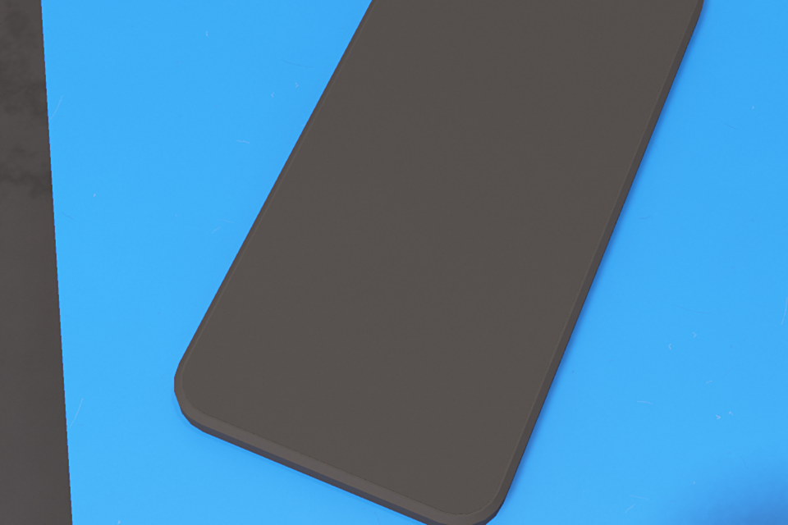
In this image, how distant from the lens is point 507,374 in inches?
11.95

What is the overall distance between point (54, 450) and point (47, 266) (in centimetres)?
11.2

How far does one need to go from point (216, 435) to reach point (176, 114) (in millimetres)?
83

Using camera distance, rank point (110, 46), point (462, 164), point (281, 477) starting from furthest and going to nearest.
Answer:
point (110, 46), point (462, 164), point (281, 477)

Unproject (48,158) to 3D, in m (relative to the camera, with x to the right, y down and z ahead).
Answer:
(-0.206, -0.062, 0.857)

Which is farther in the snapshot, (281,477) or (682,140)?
(682,140)

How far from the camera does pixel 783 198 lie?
13.08 inches

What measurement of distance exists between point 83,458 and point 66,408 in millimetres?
12

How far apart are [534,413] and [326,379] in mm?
44

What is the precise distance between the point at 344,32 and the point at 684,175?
0.090 m

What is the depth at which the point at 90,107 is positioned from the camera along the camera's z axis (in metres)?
0.342

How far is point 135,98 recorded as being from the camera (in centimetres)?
34.3

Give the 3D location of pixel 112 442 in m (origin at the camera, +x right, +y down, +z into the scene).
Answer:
(-0.060, 0.038, 0.305)

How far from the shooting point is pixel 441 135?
330 millimetres

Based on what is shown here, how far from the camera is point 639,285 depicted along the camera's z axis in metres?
0.322

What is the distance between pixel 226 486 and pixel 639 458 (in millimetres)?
87

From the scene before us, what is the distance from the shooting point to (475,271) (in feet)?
1.031

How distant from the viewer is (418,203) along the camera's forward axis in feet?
1.055

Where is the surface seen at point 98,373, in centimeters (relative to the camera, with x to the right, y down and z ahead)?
(-6.4, 2.4, 31.2)

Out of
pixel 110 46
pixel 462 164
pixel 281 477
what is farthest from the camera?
pixel 110 46

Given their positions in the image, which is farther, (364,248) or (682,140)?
(682,140)

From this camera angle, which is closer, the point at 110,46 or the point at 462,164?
the point at 462,164

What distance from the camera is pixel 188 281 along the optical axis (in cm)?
32.2
